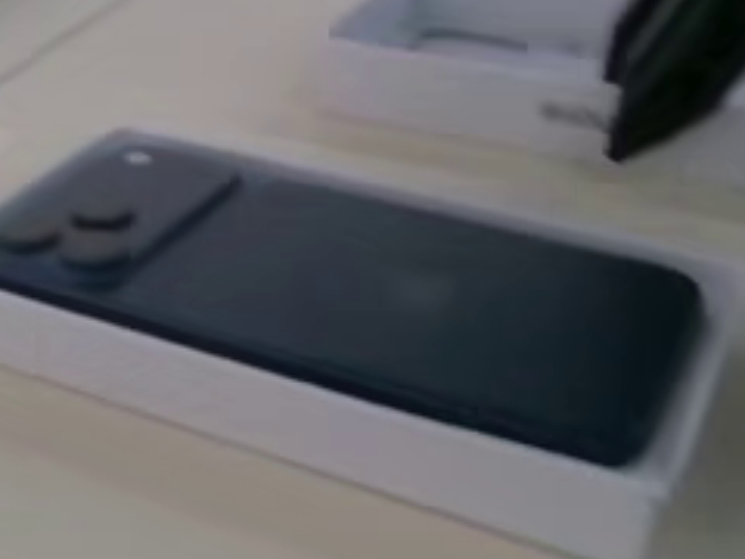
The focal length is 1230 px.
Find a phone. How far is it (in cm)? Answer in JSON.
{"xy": [433, 315], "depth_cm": 25.6}
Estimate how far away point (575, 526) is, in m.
0.221
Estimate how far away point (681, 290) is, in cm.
26.3
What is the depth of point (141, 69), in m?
0.426
